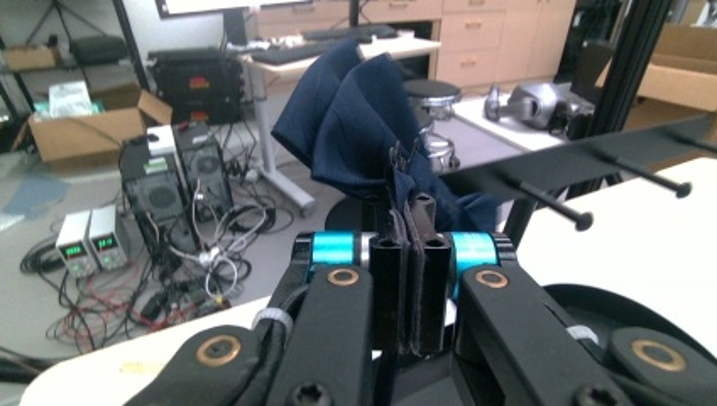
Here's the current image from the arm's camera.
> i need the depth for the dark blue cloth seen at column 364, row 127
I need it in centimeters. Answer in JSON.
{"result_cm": 12.3}
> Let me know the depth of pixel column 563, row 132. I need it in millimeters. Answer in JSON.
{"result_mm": 2261}
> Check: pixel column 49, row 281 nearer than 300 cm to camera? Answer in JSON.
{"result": true}
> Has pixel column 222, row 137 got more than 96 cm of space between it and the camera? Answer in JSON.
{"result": true}
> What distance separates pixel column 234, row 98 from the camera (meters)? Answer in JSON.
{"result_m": 2.530}
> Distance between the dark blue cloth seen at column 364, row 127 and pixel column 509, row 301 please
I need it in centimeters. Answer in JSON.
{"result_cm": 7.7}
